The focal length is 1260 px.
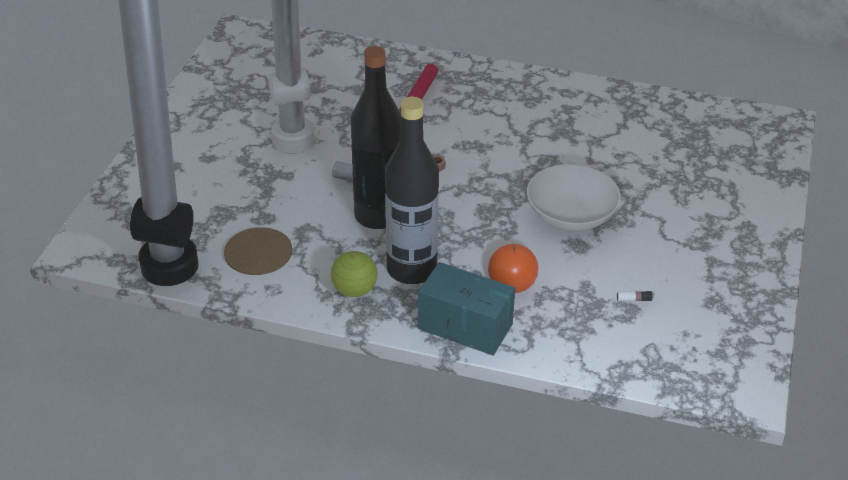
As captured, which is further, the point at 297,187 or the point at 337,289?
the point at 297,187

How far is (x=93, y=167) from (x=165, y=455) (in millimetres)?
1079

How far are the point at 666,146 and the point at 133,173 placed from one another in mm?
883

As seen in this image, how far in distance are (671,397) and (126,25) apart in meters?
0.872

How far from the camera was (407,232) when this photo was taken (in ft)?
5.896

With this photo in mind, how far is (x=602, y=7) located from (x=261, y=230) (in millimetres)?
2533

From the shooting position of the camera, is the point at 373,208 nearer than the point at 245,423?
Yes

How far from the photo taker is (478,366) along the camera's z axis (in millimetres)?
1747

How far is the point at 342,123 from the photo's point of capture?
2.157 metres

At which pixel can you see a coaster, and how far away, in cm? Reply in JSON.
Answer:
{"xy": [258, 251], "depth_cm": 191.0}

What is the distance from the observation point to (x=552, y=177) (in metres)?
2.008

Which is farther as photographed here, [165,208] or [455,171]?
[455,171]

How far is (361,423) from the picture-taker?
287.6 centimetres

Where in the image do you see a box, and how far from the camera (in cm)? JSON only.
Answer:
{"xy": [466, 308], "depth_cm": 172.3}

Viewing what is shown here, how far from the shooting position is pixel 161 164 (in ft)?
5.718

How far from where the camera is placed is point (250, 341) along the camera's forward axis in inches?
120.61

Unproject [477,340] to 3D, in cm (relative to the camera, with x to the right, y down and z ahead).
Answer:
(7.4, 14.0, 175.4)

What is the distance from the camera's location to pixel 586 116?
217.7 cm

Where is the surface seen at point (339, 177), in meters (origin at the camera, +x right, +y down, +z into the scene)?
(-0.136, -0.101, 2.035)
